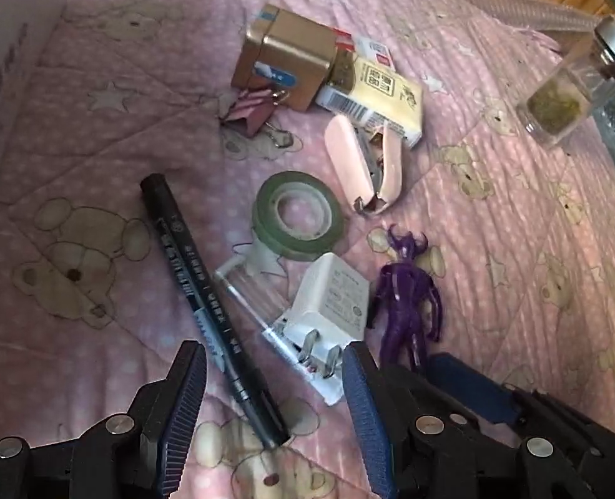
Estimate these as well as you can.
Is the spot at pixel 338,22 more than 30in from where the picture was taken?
no
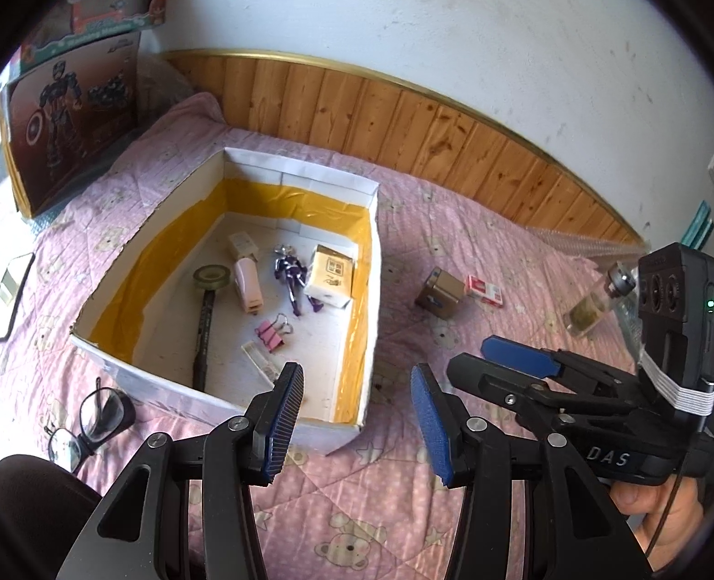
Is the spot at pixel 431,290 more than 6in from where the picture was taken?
yes
